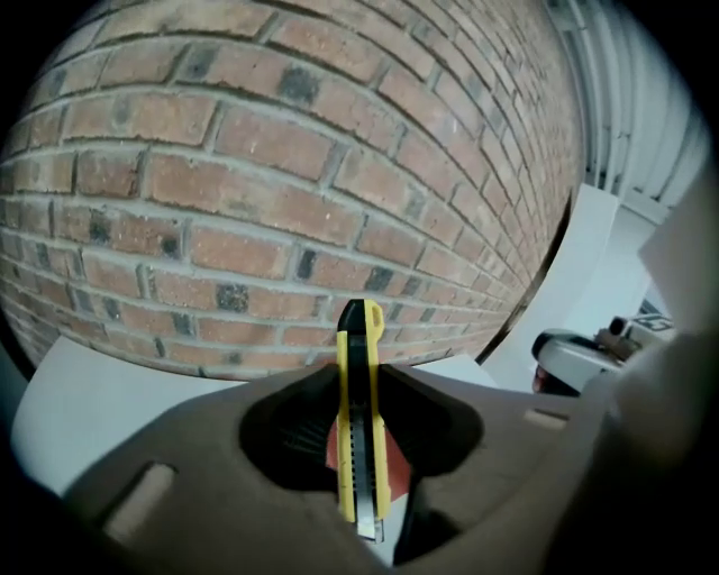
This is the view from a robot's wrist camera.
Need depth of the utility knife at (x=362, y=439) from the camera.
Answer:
0.088 metres.
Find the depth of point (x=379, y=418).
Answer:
0.094 metres.
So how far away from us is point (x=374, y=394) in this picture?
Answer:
0.097 metres.
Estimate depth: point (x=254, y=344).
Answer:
0.223 metres.
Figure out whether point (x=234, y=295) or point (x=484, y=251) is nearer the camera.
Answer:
Point (x=234, y=295).
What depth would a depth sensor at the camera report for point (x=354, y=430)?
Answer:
0.090 metres.
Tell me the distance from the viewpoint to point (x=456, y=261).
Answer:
0.318 metres.
